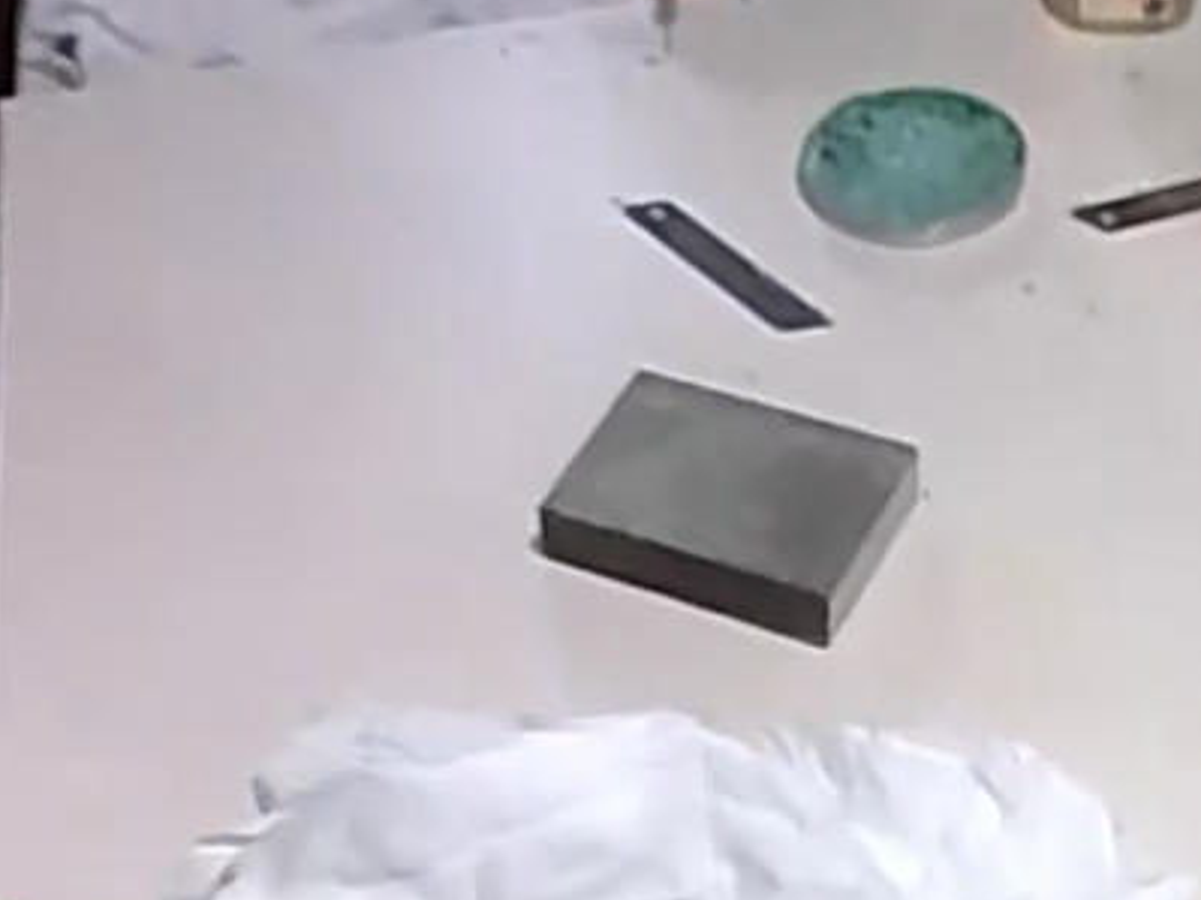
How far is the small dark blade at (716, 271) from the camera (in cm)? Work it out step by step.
Endpoints: (634, 201), (813, 332)
Actual size: about 8.0 cm
Size in pixels = sqrt((813 - 634)^2 + (332 - 201)^2) = 222 px
Focal length: about 1920 px
Distance from the camera = focal length * actual size / size in pixels = 1920 * 8.0 / 222 = 69.2 cm
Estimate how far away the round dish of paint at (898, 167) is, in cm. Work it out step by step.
Endpoints: (796, 166), (1027, 166)
Actual size: about 8.6 cm
Size in pixels = 1027 - 796 = 231 px
Distance from the camera = focal length * actual size / size in pixels = 1920 * 8.6 / 231 = 71.5 cm
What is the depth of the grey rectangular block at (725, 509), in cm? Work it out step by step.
Endpoints: (577, 450), (887, 552)
Actual size: about 10.1 cm
Size in pixels = sqrt((887 - 577)^2 + (552 - 450)^2) = 326 px
Distance from the camera = focal length * actual size / size in pixels = 1920 * 10.1 / 326 = 59.5 cm
